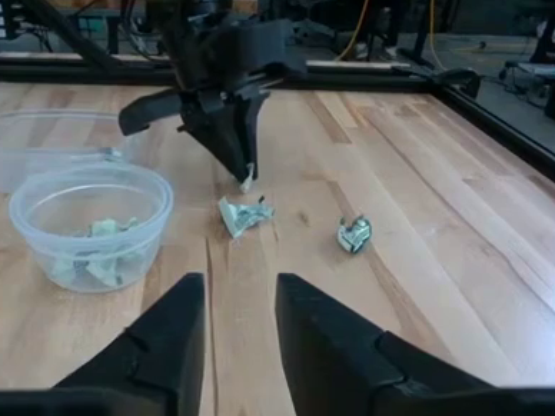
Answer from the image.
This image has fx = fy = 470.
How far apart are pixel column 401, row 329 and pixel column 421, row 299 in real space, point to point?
37 mm
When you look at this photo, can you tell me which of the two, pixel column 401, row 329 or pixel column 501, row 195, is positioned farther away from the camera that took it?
pixel column 501, row 195
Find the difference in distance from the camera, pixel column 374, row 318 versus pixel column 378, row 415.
243 mm
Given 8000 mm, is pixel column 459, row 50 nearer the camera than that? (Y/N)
Y
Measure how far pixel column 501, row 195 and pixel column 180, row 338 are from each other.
471 mm
